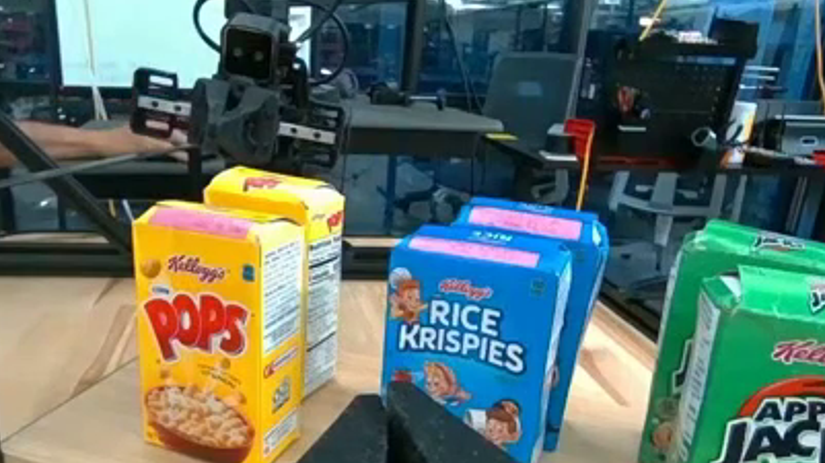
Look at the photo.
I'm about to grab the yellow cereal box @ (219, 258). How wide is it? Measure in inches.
3.2
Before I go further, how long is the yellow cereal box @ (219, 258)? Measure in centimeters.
12.4
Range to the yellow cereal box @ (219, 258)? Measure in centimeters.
30.4
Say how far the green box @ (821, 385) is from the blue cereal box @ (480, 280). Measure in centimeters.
12.2
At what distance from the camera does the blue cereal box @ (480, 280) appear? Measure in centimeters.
27.0
